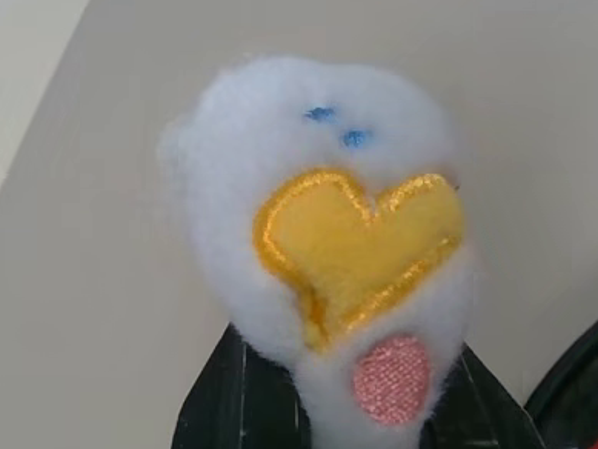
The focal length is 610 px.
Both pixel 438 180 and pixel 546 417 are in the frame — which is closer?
pixel 438 180

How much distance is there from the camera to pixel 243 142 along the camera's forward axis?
2.79 inches

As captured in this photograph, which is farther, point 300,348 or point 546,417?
point 546,417

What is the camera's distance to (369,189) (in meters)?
0.068

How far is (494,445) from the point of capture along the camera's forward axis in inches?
2.40

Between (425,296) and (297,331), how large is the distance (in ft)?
0.046

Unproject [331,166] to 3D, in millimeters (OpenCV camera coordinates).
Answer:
(4, -6, 69)

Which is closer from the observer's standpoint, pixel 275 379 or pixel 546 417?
pixel 275 379

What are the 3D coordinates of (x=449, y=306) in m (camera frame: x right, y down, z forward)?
(0.016, 0.009, 0.065)

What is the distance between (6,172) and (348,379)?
0.380 m

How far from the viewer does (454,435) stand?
0.201ft

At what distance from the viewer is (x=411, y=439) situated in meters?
0.063

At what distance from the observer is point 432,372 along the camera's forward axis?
0.064 m

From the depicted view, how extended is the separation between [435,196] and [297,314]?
0.020 metres

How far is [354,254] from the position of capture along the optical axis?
0.064 meters

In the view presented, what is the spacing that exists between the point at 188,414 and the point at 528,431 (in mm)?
36

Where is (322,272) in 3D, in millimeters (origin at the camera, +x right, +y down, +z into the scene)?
(2, 5, 64)

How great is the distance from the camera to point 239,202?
0.068 metres

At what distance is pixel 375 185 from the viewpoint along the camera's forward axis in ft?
0.225
